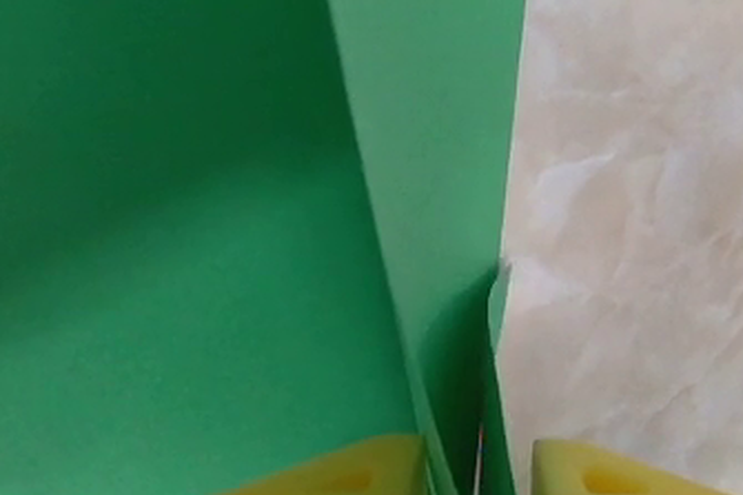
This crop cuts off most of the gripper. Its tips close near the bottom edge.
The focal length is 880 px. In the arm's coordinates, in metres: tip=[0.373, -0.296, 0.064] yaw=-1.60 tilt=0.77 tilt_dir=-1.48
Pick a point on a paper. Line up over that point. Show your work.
Paper: at (165, 216)
Spot straight below the gripper: (256, 311)
Error right in the picture: about -0.012 m
Error up in the picture: about 0.019 m
Picture right, in the arm's axes = (cos(yaw), sin(yaw)) = (cos(-1.60), sin(-1.60)) = (-0.029, -1.000)
Picture up, in the arm's axes = (-sin(yaw), cos(yaw)) = (1.000, -0.029)
Move = error right * picture right + error up * picture up = -0.012 * (-0.029, -1.000) + 0.019 * (1.000, -0.029) = (0.019, 0.011) m
Goal = tip + move = (0.373, -0.296) + (0.019, 0.011) = (0.392, -0.285) m
Length of the move = sqrt(0.019^2 + 0.011^2) = 0.022 m
Lined up before the move (within 0.02 m)? 0.022 >= 0.02, so no
